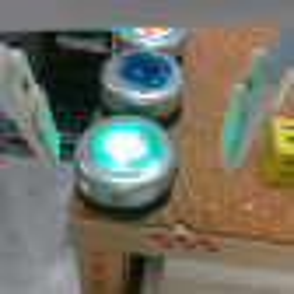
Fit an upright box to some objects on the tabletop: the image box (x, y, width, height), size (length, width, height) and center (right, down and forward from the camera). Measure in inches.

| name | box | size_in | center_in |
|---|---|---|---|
| round silver push light | [74, 116, 101, 101] | [2.5, 2.3, 1.6] | [-0.6, 0.6, 9.7] |

